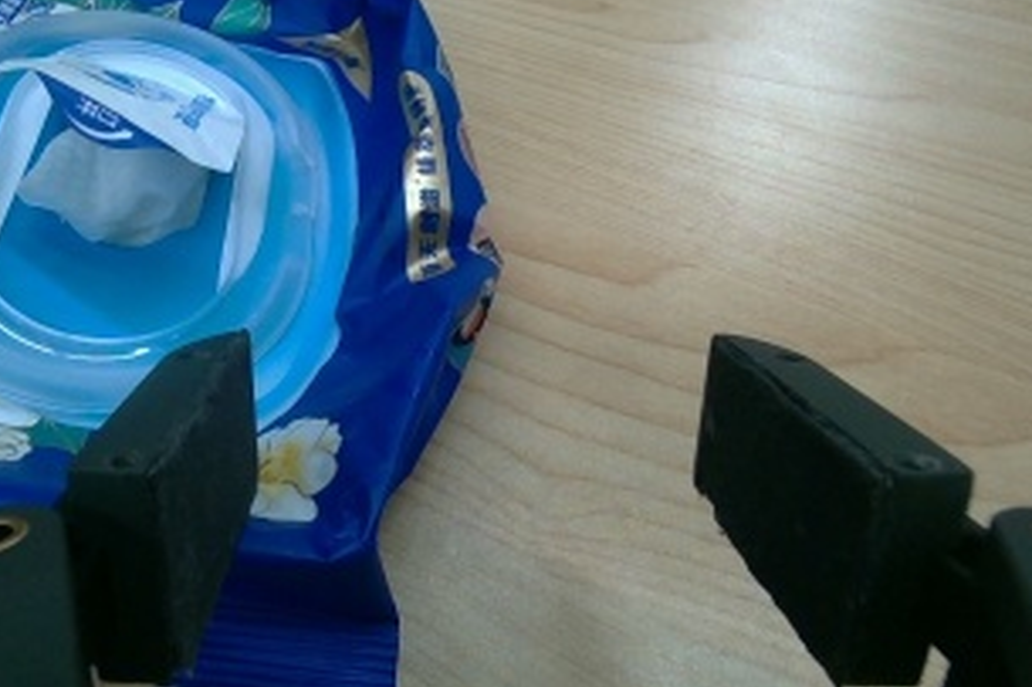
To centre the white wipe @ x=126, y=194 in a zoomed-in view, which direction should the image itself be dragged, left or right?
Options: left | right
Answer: right
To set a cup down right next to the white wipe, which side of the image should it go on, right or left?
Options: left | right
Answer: left
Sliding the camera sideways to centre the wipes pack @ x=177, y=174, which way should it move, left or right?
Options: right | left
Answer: left
